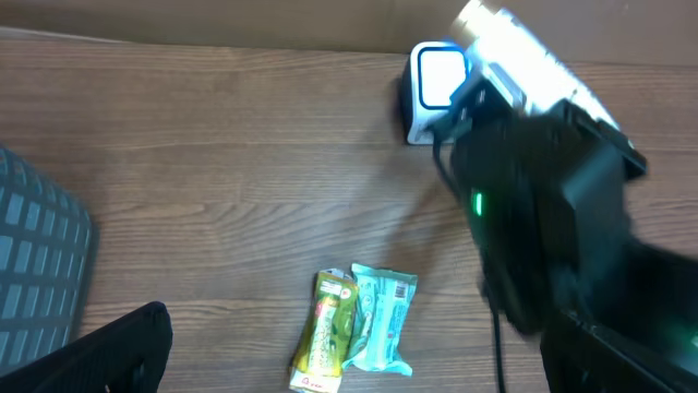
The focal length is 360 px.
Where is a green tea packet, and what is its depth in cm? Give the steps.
Position in the image: (321, 355)
Endpoints: (305, 327), (351, 338)
Span in the image = sqrt((351 - 305)**2 + (338 - 327)**2) = 47 px
Actual span ~ 5.5 cm
Distance = focal length * actual span / span in the image = 360 * 5.5 / 47 = 42.1 cm
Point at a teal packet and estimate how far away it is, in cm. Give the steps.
Position in the image: (386, 285)
Endpoints: (377, 370), (387, 269)
Span in the image = sqrt((387 - 377)**2 + (370 - 269)**2) = 101 px
Actual span ~ 12.1 cm
Distance = focal length * actual span / span in the image = 360 * 12.1 / 101 = 43.1 cm
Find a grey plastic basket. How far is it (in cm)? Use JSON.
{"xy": [49, 238], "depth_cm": 33.2}
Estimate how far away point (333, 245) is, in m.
0.47
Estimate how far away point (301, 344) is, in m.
0.41
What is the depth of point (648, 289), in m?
0.17
